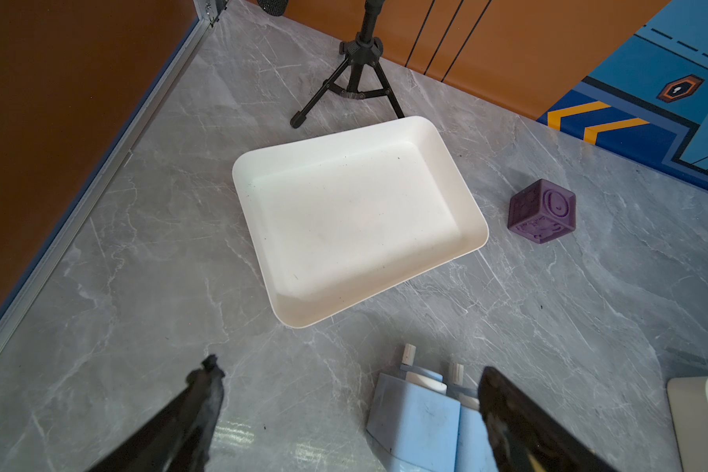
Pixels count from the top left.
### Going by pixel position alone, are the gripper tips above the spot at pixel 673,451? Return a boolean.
True.

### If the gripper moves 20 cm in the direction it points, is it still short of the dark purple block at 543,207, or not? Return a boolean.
True

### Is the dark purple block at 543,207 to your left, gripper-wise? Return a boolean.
False

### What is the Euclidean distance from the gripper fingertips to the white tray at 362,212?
Around 26.0 cm.

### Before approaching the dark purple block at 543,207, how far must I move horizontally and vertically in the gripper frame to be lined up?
25.0 cm right / 4.1 cm down.

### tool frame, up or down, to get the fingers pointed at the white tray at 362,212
Down.

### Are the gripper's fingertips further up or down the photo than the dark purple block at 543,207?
Down.

